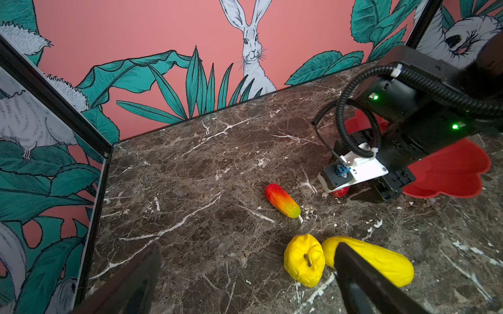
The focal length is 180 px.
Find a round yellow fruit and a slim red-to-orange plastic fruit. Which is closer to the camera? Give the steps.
Round yellow fruit: pixel (304, 256), depth ≈ 26.4 cm
Slim red-to-orange plastic fruit: pixel (282, 201), depth ≈ 34.8 cm
Compare the depths: 26.4 < 34.8
Answer: round yellow fruit
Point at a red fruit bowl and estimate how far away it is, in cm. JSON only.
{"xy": [448, 174], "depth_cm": 35.4}
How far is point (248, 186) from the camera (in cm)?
41.4
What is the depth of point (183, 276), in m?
0.32
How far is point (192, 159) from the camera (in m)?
0.48
